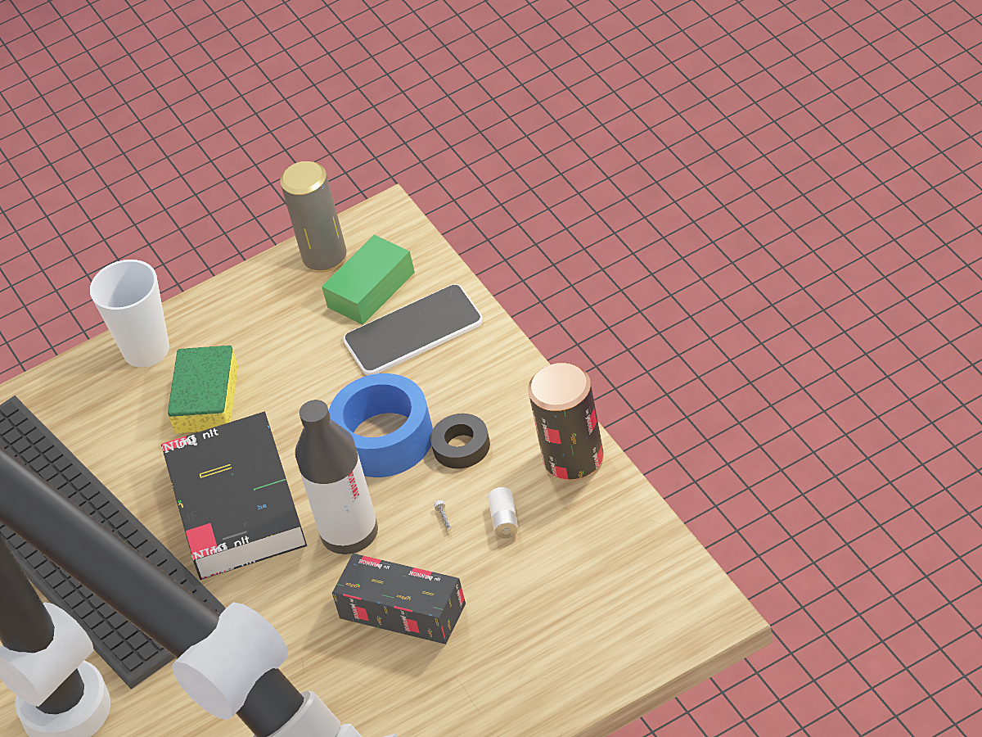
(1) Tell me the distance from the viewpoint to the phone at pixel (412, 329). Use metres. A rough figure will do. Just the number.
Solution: 3.3
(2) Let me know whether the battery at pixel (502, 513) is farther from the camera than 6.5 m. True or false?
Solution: False
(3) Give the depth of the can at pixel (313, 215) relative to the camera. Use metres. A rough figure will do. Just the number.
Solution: 3.3
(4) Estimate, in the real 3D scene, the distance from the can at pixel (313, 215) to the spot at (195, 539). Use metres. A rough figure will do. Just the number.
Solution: 0.4
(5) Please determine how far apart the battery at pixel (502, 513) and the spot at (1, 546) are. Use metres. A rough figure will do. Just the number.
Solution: 0.5
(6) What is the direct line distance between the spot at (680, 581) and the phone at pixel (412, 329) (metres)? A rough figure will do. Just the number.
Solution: 0.5
